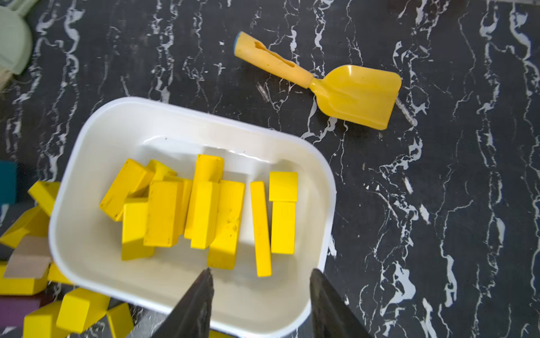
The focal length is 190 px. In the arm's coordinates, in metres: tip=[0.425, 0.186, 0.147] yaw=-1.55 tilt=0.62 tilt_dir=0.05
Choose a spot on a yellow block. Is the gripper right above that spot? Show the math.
Yellow block: pixel (222, 252)
Where the gripper would land: (265, 240)
Offset right in the image ~ -0.046 m
Offset up in the image ~ -0.014 m
Image right, in the arm's axes = (cos(yaw), sin(yaw)) = (cos(-1.55), sin(-1.55)) = (0.021, -1.000)
Image up, in the arm's axes = (-sin(yaw), cos(yaw)) = (1.000, 0.021)
Move = offset right * image right + offset up * image up = -0.046 * (0.021, -1.000) + (-0.014) * (1.000, 0.021) = (-0.015, 0.046) m
New position = tip + move = (0.425, 0.186) + (-0.015, 0.046) = (0.410, 0.232) m
Length of the move = sqrt((-0.015)**2 + 0.046**2) = 0.048 m
Lined up (within 0.02 m)? 0.048 >= 0.02, so no
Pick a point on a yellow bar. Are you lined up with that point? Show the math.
Yellow bar: pixel (132, 181)
Where the gripper would land: (265, 240)
Offset right in the image ~ -0.142 m
Offset up in the image ~ 0.056 m
Image right, in the arm's axes = (cos(yaw), sin(yaw)) = (cos(-1.55), sin(-1.55)) = (0.021, -1.000)
Image up, in the arm's axes = (-sin(yaw), cos(yaw)) = (1.000, 0.021)
Move = offset right * image right + offset up * image up = -0.142 * (0.021, -1.000) + 0.056 * (1.000, 0.021) = (0.053, 0.143) m
New position = tip + move = (0.425, 0.186) + (0.053, 0.143) = (0.478, 0.329) m
Length of the move = sqrt(0.053**2 + 0.143**2) = 0.153 m
Lined up (within 0.02 m)? 0.153 >= 0.02, so no
